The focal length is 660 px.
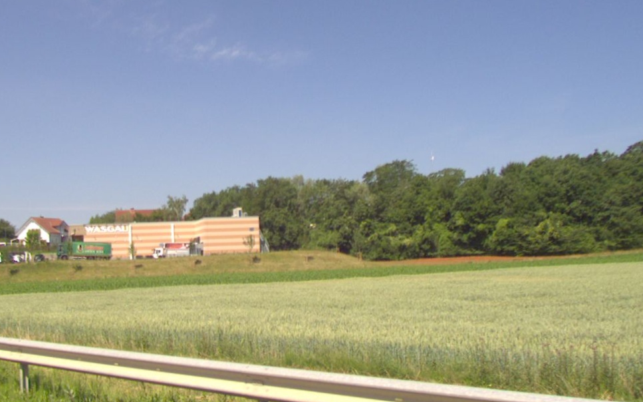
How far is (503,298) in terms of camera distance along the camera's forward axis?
28.0m

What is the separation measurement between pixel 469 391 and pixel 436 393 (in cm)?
55

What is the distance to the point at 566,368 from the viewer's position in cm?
1167

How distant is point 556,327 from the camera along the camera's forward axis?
16466 millimetres

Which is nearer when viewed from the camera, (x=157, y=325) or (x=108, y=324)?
(x=157, y=325)

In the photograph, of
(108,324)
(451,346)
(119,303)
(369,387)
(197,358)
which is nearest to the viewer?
(369,387)

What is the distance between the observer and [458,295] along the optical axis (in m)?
29.7

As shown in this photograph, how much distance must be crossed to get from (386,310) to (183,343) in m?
8.56

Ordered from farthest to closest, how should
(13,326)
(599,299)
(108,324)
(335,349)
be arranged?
(599,299)
(13,326)
(108,324)
(335,349)

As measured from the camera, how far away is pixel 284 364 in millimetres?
14479

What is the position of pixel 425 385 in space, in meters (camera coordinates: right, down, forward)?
(1.87, 3.29, 12.38)

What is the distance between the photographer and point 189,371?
14.3 m

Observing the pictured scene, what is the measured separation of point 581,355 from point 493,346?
58.6 inches

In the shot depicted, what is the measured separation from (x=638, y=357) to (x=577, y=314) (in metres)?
9.30

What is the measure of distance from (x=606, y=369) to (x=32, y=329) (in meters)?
18.1

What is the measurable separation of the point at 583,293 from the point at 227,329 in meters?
17.1

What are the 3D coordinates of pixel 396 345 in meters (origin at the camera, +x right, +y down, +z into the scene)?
(1.49, 2.88, 13.76)

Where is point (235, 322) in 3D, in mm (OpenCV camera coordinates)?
(-2509, 3433, 19099)

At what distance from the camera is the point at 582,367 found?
1158 centimetres

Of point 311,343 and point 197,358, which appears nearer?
point 311,343

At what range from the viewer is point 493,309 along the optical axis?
22.3 meters

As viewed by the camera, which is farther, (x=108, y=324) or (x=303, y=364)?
(x=108, y=324)

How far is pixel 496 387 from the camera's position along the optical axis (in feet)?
39.8
